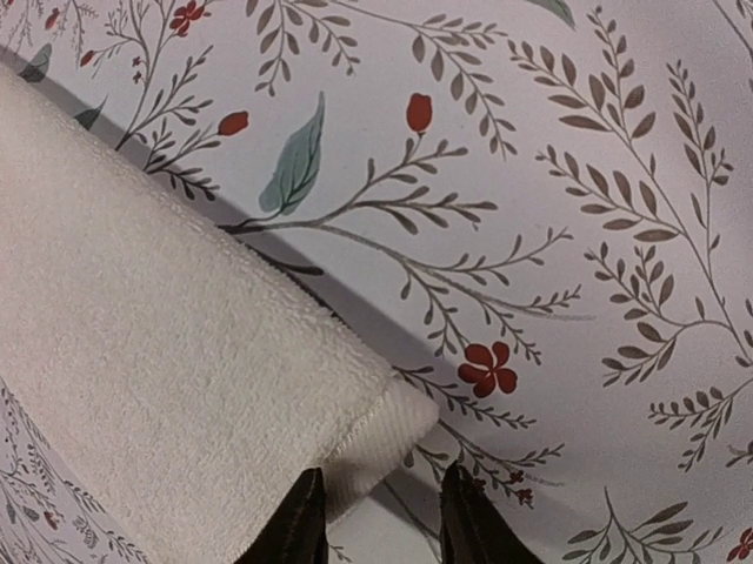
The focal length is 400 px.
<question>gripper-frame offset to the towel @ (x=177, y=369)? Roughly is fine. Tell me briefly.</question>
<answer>Head 2 inches to the left, 1 inch up and 1 inch forward.</answer>
